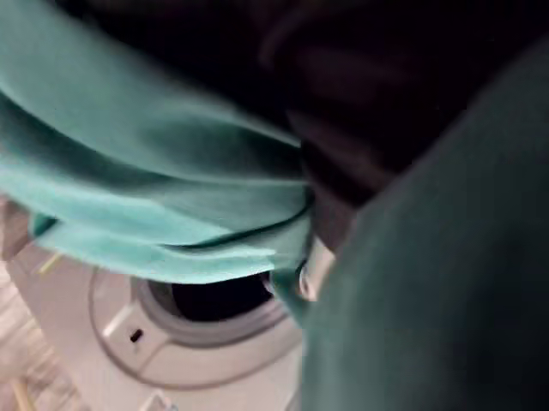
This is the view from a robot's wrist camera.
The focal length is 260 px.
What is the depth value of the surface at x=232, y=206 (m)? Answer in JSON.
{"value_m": 0.085}
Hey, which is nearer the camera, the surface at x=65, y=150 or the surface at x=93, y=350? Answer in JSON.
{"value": "surface at x=65, y=150"}
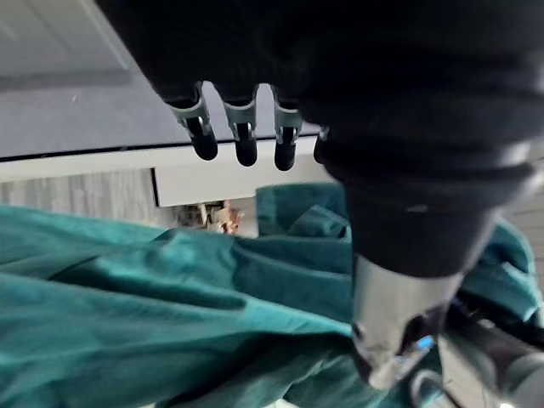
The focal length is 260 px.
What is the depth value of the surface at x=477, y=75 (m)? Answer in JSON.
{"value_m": 0.041}
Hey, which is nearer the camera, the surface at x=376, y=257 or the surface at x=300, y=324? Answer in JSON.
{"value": "surface at x=376, y=257"}
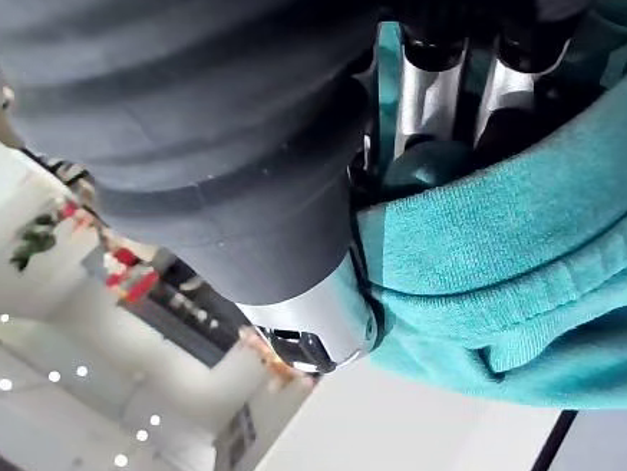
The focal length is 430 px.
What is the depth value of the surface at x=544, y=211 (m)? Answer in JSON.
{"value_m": 0.069}
